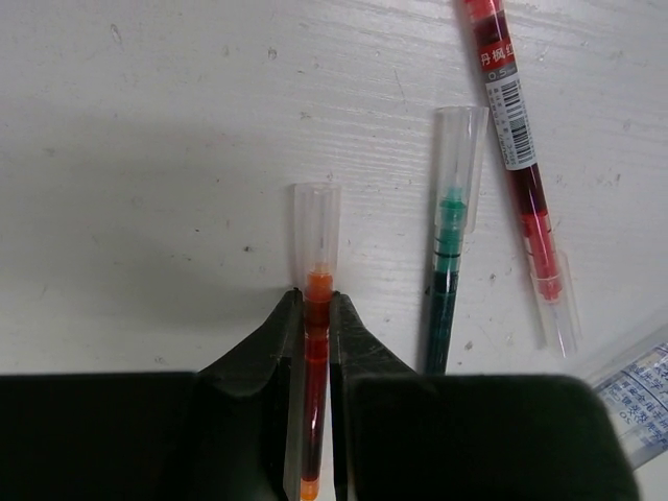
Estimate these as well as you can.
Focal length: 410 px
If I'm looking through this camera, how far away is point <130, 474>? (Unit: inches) 1.2 inches.
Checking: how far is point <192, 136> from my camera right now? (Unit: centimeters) 12.6 centimeters.
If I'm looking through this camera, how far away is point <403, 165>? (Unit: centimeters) 13.7 centimeters.
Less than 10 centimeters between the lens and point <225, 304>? No.
